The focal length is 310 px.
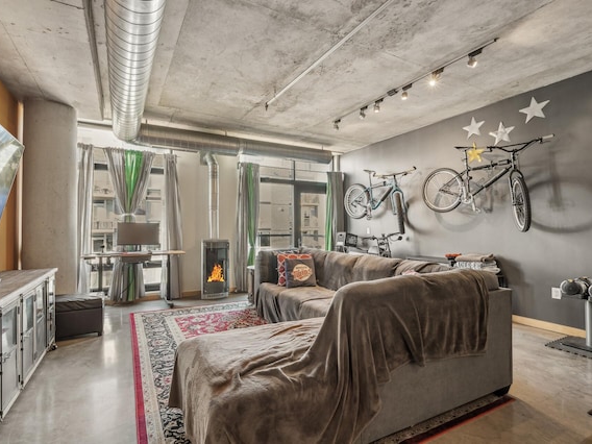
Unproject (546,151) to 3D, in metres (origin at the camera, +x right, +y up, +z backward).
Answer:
(3.16, 0.89, -4.08)

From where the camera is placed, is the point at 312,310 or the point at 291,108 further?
the point at 291,108

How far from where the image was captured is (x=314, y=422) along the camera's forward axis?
57.2 inches

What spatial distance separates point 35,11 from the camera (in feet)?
7.32

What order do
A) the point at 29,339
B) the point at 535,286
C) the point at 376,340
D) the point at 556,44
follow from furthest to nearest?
the point at 535,286, the point at 556,44, the point at 29,339, the point at 376,340

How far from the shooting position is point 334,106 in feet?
15.4

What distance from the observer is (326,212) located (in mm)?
7451

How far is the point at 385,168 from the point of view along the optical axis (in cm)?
640

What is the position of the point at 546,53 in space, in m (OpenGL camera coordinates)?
(2.59, 1.74, -3.34)

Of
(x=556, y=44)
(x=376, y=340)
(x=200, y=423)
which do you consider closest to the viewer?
(x=200, y=423)

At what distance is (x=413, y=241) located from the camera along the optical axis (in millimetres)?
5816

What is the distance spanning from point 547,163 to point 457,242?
1592mm

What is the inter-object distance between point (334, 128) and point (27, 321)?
4994mm

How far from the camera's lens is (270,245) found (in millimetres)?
6914

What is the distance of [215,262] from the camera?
5.53 m

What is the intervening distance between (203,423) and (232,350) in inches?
18.8

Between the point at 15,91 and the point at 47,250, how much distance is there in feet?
6.00

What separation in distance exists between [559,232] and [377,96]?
2.83 m

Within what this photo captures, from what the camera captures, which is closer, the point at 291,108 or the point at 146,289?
the point at 291,108

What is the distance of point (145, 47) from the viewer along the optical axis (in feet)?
7.60

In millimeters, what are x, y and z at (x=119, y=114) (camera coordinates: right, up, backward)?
(-2130, 1298, -3705)

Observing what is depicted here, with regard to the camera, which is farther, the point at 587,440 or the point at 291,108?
the point at 291,108

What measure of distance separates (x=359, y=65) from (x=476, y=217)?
2.94 meters
